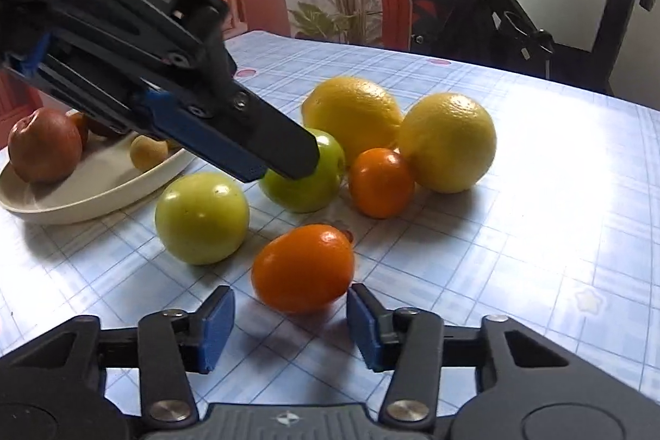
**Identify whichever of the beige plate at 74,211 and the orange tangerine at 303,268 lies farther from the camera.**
The beige plate.

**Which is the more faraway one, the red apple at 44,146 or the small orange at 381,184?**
The red apple.

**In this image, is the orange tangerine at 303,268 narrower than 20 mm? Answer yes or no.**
No.

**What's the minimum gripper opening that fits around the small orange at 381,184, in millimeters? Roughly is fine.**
Approximately 34 mm.

